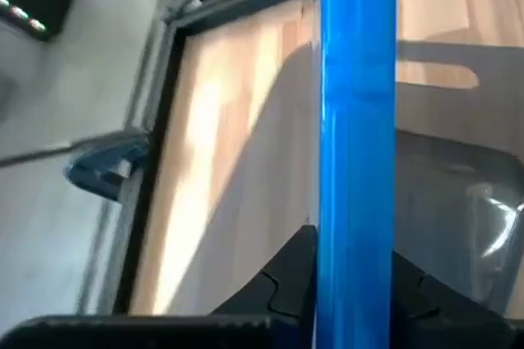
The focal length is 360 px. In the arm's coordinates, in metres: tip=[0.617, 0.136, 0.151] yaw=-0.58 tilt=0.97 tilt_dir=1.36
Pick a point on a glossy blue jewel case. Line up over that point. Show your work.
Glossy blue jewel case: pixel (357, 146)
Going straight down, the gripper lands at: (424, 312)
Gap right in the picture ≈ 0.024 m (measured parallel to the ground, though from here the point appears left of the landing spot)
Gap up in the picture ≈ -0.001 m
Picture right, in the arm's axes = (cos(yaw), sin(yaw)) = (cos(-0.58), sin(-0.58)) = (0.836, -0.548)
Picture up, in the arm's axes = (-sin(yaw), cos(yaw)) = (0.548, 0.836)
Move = gap right * picture right + gap up * picture up = 0.024 * (0.836, -0.548) + (-0.001) * (0.548, 0.836) = (0.020, -0.014) m
Target = tip + move = (0.617, 0.136) + (0.020, -0.014) = (0.637, 0.122) m
Distance to move = sqrt(0.020^2 + (-0.014)^2) = 0.024 m
Lined up before the move (within 0.02 m)? 0.024 >= 0.02, so no
